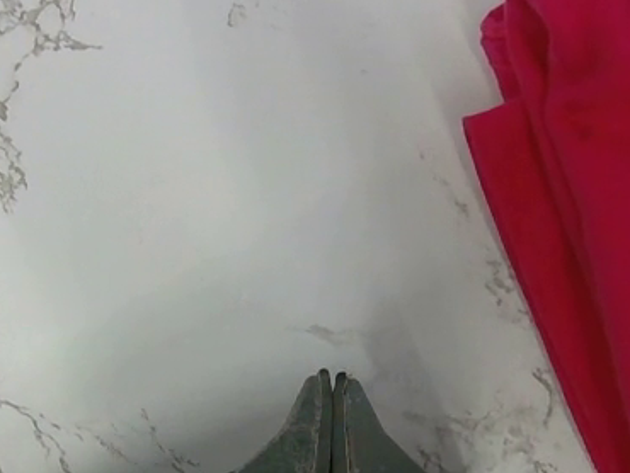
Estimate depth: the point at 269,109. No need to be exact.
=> 19 centimeters
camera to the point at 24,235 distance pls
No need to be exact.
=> 21 centimeters
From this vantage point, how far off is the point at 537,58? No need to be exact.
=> 14 centimeters
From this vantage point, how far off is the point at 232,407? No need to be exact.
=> 18 centimeters
